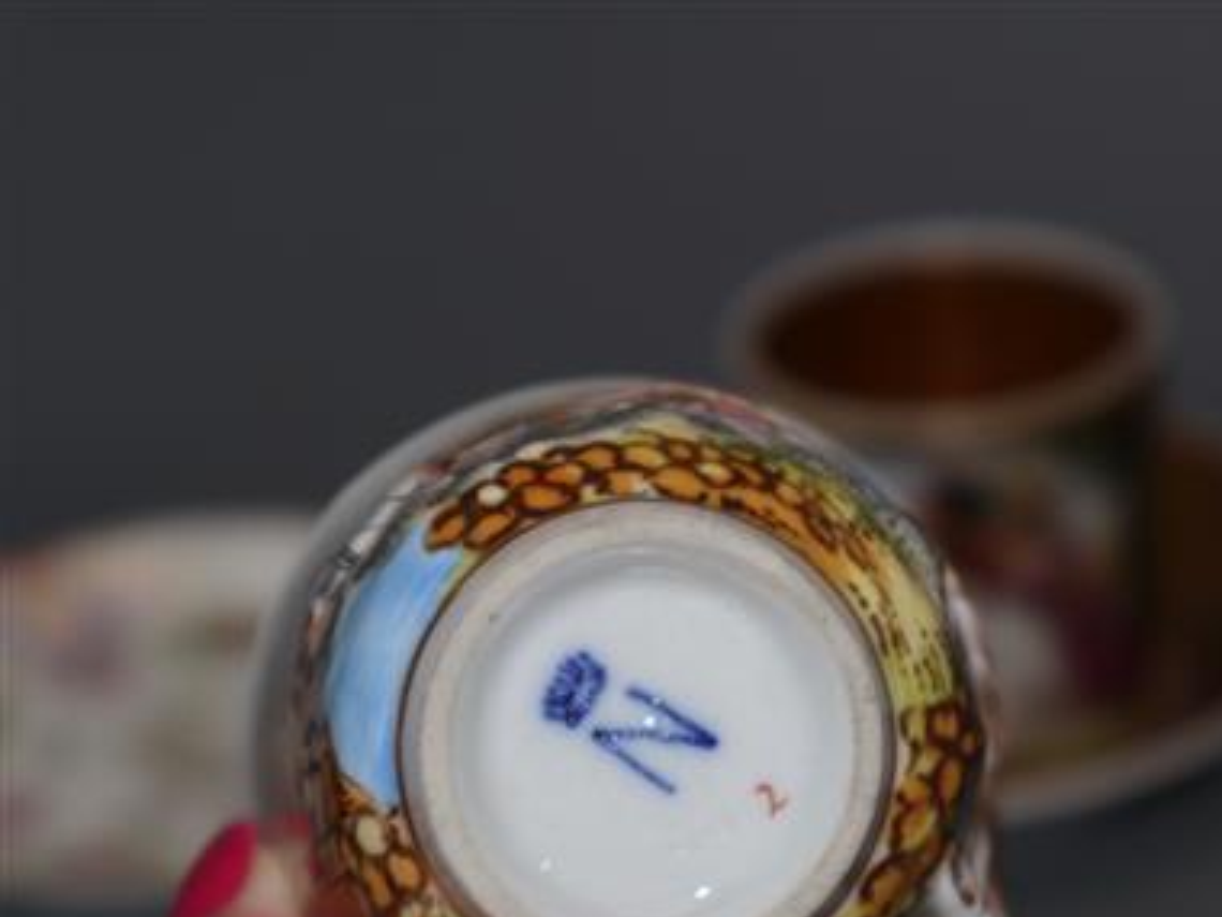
range to the unglazed foot rim	32.7 centimetres.
the second porcelain cup @ (x=995, y=432) observed depth	46.0 centimetres.
distance from camera to the saucer @ (x=1213, y=629)	51.9 centimetres.
estimated depth of pixel (x=721, y=661)	32.8 centimetres.
the second porcelain cup @ (x=995, y=432) ↔ the saucer @ (x=1213, y=629) distance	7.3 centimetres.
distance camera to pixel (x=693, y=789)	32.7 centimetres.
dist pixel (x=693, y=789) to the unglazed foot rim @ (x=644, y=748)	0.6 centimetres.
dist pixel (x=721, y=661) to pixel (x=53, y=374)	31.3 centimetres.
